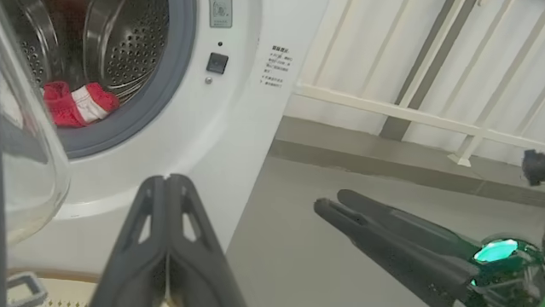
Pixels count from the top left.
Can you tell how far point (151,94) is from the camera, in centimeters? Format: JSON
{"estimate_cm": 47.2}
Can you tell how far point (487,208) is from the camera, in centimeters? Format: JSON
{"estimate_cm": 178.2}
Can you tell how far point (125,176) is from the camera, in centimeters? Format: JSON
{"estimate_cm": 51.1}
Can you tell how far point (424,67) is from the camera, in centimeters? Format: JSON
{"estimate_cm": 177.5}
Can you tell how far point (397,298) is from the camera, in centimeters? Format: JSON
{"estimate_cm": 106.5}
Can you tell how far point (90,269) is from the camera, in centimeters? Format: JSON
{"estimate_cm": 54.3}
